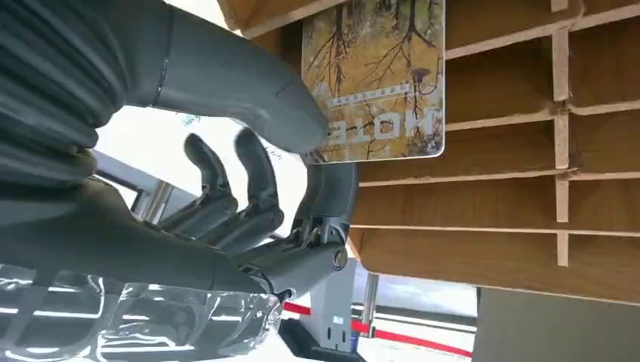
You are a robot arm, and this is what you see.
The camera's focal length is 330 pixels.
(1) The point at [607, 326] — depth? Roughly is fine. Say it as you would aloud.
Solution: Twenty-three centimetres
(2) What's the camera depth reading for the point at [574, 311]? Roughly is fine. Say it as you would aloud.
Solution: Twenty-five centimetres
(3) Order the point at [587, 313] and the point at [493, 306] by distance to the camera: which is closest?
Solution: The point at [587, 313]
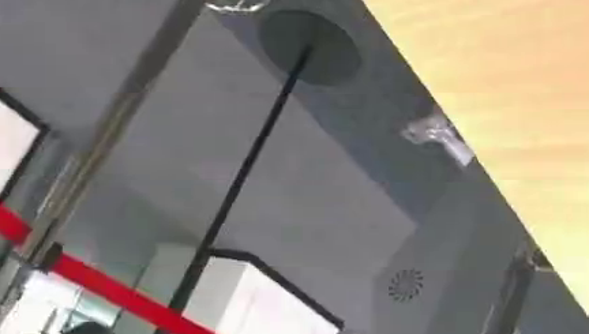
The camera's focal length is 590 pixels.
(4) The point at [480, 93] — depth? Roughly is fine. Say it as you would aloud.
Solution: Thirty-six centimetres
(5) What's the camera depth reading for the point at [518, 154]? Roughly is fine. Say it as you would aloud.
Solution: Forty centimetres
